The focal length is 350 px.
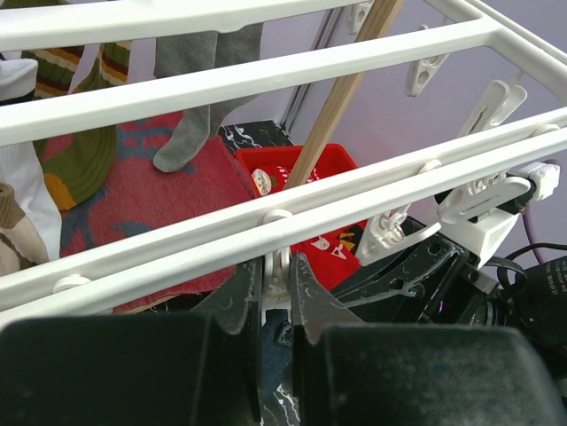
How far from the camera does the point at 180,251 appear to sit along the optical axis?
0.117 metres

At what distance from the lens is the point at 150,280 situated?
0.355 feet

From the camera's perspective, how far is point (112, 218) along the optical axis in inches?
17.32

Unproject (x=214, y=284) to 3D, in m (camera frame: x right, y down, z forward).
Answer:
(-0.103, 0.101, 0.510)

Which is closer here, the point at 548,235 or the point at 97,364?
the point at 97,364

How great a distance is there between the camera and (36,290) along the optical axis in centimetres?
10.7

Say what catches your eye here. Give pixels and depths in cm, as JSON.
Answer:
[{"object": "white clip", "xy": [277, 258], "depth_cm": 12.8}]

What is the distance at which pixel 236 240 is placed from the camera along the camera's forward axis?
115 mm

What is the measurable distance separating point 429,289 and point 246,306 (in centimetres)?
16.8

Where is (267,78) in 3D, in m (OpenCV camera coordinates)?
(-0.009, -0.067, 0.168)

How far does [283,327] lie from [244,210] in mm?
115

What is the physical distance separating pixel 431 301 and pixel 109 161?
42.5cm

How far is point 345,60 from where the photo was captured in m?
0.182

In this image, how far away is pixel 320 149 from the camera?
448 millimetres

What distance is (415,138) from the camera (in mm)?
718

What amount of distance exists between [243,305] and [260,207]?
0.044m

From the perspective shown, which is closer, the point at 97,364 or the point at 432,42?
the point at 97,364

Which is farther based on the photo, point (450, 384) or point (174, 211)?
point (174, 211)
